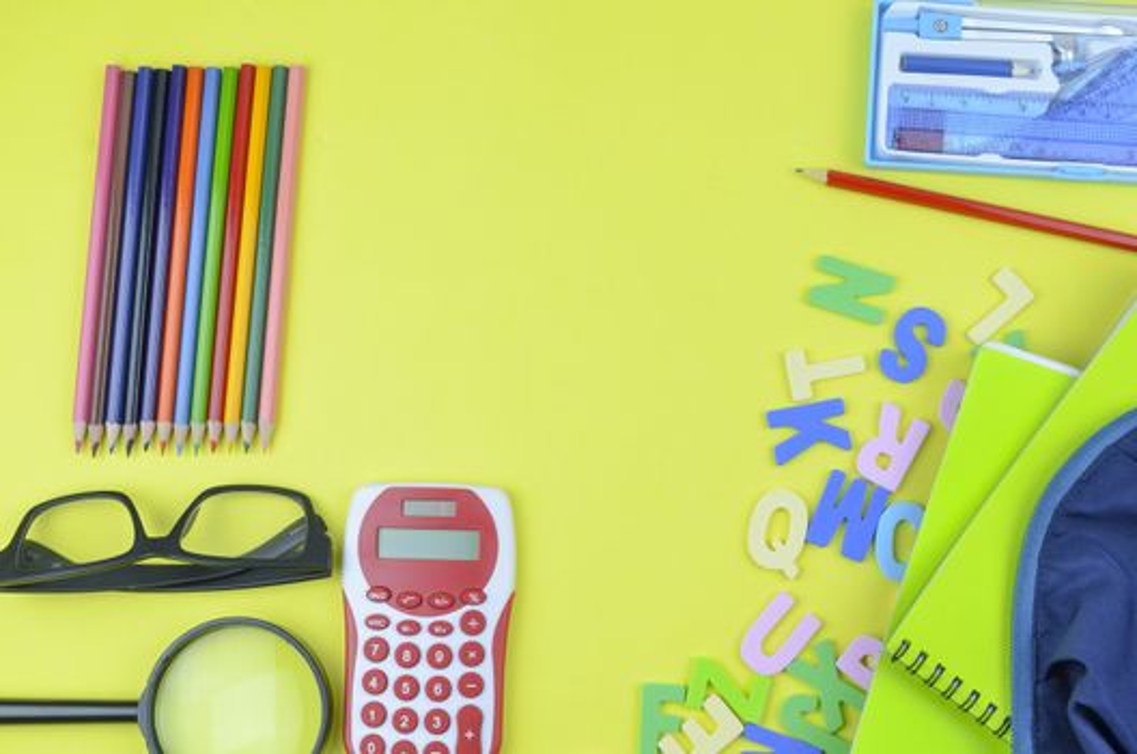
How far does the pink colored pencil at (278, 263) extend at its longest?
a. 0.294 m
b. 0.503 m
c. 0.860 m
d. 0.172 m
d. 0.172 m
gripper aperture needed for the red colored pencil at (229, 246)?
0.006 m
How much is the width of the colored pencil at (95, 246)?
0.006 m
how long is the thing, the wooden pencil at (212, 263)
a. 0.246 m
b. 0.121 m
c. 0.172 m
c. 0.172 m
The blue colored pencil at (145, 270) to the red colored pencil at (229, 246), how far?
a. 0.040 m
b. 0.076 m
a. 0.040 m
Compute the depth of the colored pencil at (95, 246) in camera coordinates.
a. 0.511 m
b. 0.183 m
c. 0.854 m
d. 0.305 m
c. 0.854 m
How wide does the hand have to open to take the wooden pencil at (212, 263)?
0.008 m
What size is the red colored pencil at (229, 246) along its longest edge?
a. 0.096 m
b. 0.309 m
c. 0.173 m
c. 0.173 m
